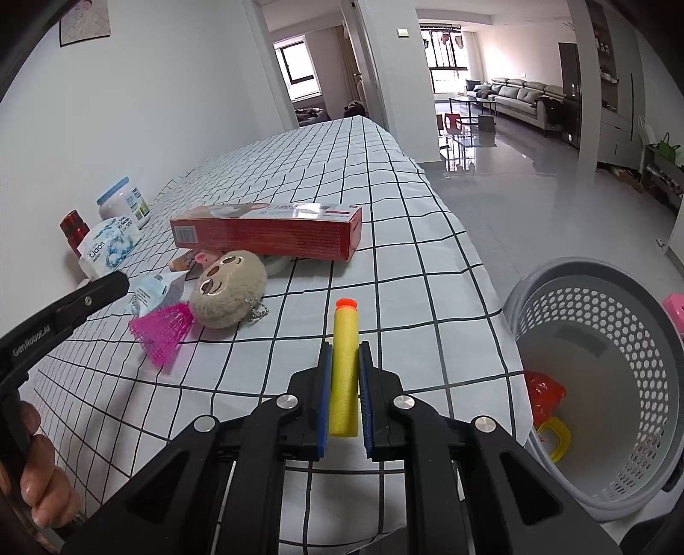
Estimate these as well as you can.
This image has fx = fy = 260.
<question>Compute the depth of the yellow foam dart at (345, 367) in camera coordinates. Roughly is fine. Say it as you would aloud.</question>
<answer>eleven centimetres</answer>
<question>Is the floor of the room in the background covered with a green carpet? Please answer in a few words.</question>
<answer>No, it is not.</answer>
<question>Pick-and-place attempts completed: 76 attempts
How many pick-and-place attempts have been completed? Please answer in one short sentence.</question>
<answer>A total of 76 attempts have been completed.</answer>
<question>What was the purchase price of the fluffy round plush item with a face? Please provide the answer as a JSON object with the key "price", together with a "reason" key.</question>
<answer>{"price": null, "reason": "The price cannot be determined from the photo."}</answer>
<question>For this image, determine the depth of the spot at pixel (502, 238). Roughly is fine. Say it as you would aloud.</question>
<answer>one hundred thirty centimetres</answer>
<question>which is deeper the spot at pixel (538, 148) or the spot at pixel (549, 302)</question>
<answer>the spot at pixel (538, 148)</answer>
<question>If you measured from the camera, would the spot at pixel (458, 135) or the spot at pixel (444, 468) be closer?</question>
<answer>the spot at pixel (444, 468)</answer>
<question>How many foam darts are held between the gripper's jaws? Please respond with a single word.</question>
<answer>One</answer>
